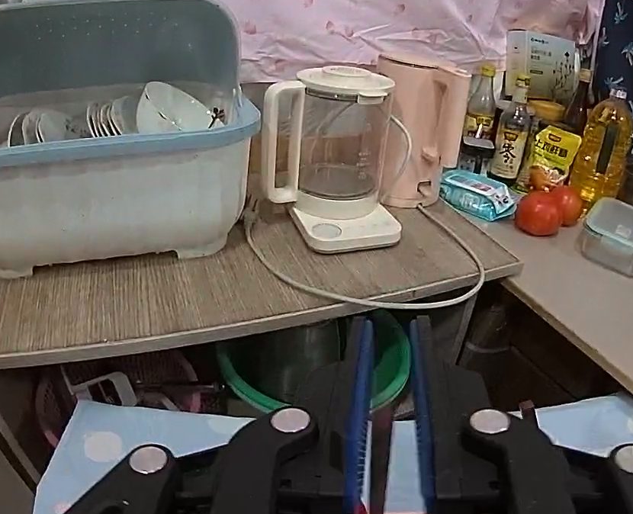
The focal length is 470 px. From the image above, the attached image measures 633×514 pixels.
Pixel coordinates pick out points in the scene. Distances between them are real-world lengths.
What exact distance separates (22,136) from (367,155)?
0.48 meters

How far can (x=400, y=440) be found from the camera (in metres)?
0.46

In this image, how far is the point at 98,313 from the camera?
0.49 m

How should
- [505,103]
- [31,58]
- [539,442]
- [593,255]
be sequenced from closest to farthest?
1. [539,442]
2. [31,58]
3. [593,255]
4. [505,103]

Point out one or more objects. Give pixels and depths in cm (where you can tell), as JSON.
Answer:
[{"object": "blue dish rack", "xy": [94, 163], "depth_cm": 45.5}, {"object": "food box", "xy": [620, 236], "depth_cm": 66.5}, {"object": "dark chopstick", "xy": [380, 460]}, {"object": "pink kettle", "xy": [422, 133], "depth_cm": 70.5}, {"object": "blue patterned cloth", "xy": [106, 427], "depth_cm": 43.6}, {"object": "glass kettle", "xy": [338, 163]}]

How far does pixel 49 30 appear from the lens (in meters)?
0.51

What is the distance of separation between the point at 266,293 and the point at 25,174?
31.1 centimetres

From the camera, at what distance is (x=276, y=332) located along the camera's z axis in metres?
0.75

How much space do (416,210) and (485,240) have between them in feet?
0.42

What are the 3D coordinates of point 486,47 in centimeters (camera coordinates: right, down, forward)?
(37.6, -47.1, 93.1)

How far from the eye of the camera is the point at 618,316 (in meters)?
0.59

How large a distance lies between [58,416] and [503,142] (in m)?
1.02

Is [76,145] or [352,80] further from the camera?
[352,80]

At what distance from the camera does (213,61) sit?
60.3cm

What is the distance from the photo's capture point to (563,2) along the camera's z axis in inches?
35.76

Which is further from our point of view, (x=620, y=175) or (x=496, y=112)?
(x=496, y=112)

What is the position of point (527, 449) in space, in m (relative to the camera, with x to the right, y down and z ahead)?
(0.033, 0.032, 0.067)

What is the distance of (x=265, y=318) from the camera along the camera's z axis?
521 mm
